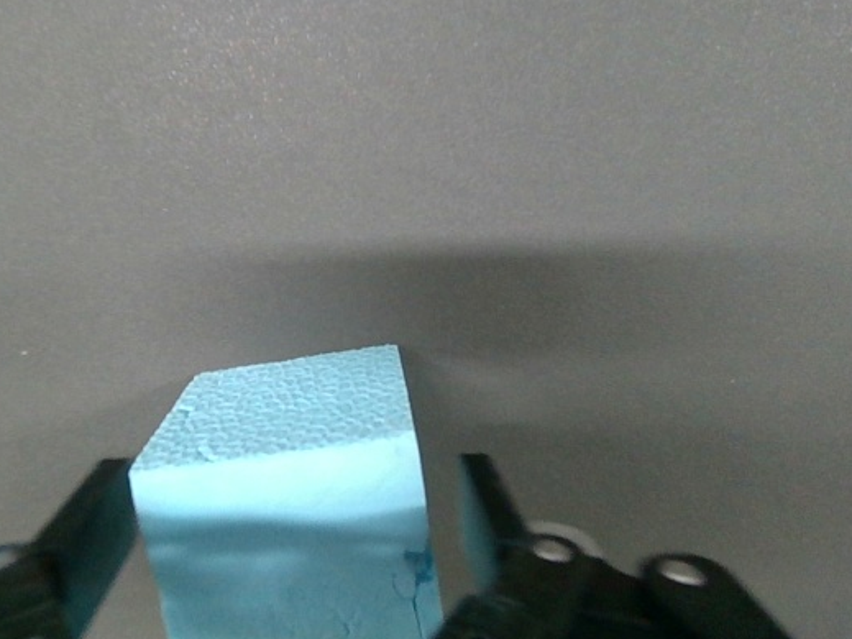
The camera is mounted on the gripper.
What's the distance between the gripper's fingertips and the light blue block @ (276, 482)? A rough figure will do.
I'd put it at 0.05 metres.
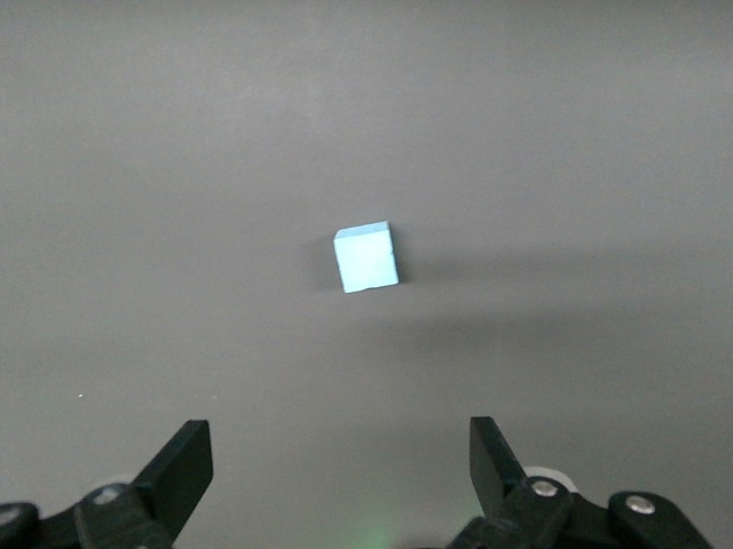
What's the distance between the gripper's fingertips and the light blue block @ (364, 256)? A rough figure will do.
I'd put it at 0.33 metres.
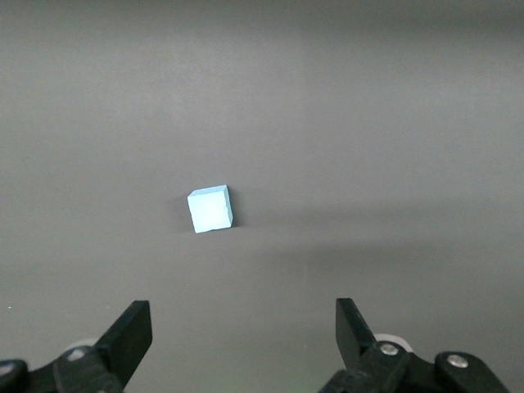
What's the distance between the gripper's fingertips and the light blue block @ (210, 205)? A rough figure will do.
I'd put it at 0.35 metres.
